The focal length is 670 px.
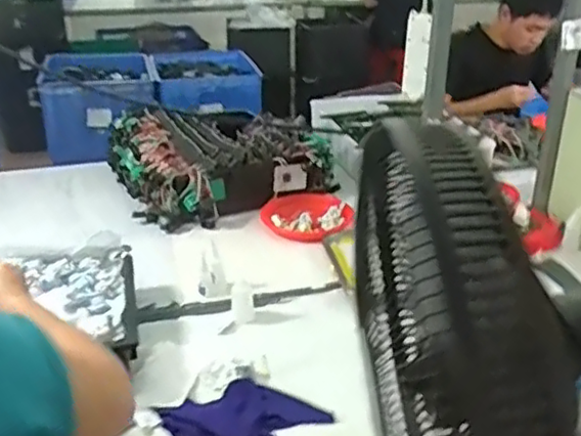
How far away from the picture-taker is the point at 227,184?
60.37 inches

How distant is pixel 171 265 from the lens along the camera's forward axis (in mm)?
1591

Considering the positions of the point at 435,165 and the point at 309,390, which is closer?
the point at 435,165

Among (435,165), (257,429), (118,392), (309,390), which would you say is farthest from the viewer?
(309,390)

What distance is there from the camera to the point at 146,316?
1.201 meters

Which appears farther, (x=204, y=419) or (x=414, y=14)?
(x=414, y=14)

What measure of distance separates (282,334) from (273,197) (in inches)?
20.35

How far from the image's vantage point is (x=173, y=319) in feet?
3.972

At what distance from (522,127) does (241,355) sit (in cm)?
123.7

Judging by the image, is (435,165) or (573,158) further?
(573,158)

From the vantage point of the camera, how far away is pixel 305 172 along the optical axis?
1577 mm

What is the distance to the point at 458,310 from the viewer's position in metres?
0.367

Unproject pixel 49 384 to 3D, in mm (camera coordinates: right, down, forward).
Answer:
(-186, 128, 524)

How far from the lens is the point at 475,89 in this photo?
2473 millimetres

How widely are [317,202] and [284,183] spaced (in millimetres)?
91

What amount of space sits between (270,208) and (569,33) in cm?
74.2

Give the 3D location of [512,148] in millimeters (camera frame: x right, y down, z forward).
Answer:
(616, -191, 1848)

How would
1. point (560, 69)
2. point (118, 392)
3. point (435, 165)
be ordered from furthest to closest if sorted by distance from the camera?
1. point (560, 69)
2. point (118, 392)
3. point (435, 165)

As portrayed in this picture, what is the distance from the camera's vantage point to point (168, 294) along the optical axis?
1269mm

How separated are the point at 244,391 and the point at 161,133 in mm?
854

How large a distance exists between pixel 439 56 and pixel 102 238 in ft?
2.452

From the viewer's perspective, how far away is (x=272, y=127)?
5.375 feet

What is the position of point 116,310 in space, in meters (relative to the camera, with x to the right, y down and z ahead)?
(-0.288, 0.153, 1.117)
